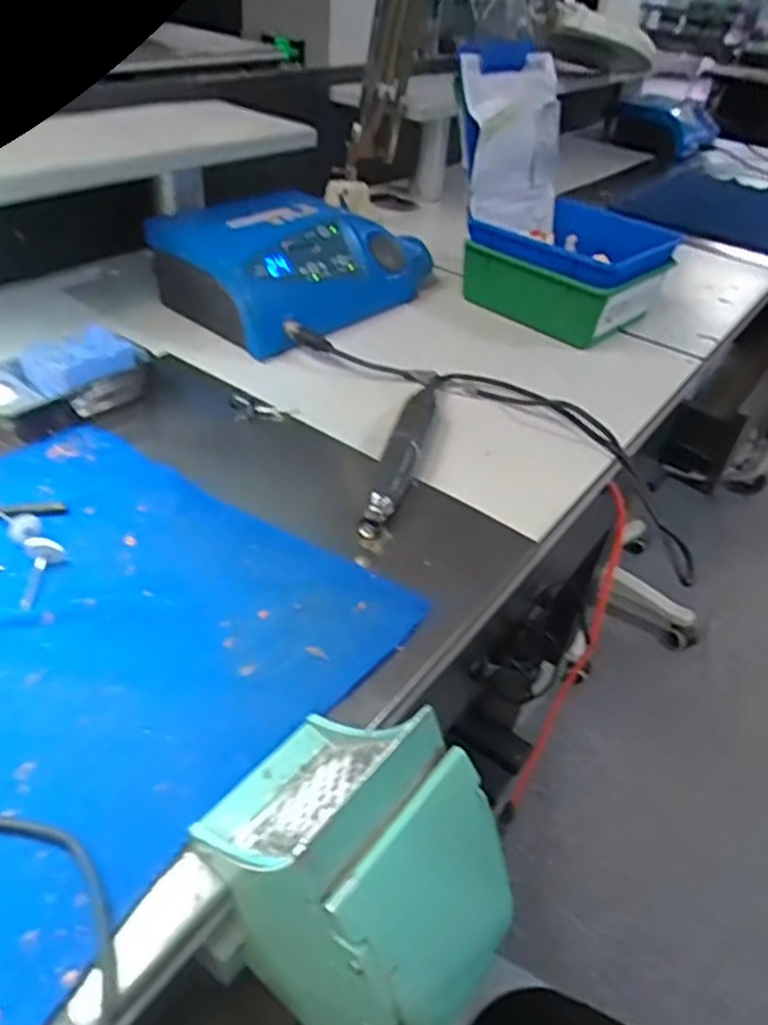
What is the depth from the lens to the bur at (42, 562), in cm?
37.5
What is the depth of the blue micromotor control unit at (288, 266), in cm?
68.8
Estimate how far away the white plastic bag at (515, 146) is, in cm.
71.7
